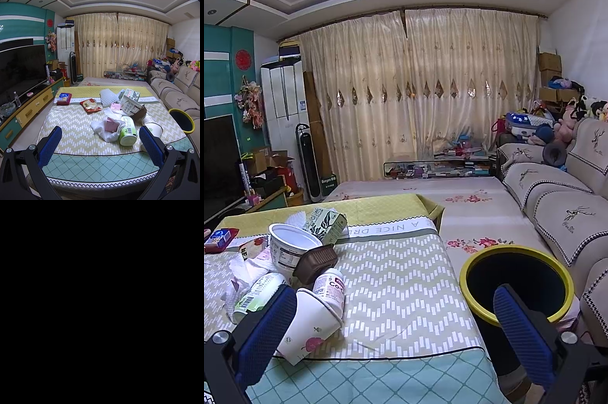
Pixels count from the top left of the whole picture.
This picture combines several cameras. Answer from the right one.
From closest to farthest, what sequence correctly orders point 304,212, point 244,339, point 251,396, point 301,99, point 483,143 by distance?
point 244,339
point 251,396
point 304,212
point 301,99
point 483,143

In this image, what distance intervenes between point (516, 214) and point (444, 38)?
7.290 ft

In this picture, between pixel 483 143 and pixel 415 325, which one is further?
pixel 483 143

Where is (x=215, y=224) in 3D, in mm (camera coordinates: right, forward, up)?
(-1545, 1481, -148)

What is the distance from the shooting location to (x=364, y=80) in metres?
2.72

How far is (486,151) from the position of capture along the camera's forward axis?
8.975 ft

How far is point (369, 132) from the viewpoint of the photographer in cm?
296.1

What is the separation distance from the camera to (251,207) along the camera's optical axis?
1805 mm

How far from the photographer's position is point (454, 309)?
0.984 feet

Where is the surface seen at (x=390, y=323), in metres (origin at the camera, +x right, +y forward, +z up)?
(-0.019, 0.285, -0.158)

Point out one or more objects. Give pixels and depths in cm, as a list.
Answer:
- paper cup [312, 328]: 22.9 cm

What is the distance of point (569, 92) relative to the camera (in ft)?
6.03

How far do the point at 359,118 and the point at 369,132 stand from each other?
233 millimetres

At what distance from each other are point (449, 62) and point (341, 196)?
2.04 meters

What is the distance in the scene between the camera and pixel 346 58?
260.2cm

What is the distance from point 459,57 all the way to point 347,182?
83.67 inches

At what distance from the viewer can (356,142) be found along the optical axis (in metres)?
3.00

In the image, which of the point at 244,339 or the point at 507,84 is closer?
the point at 244,339
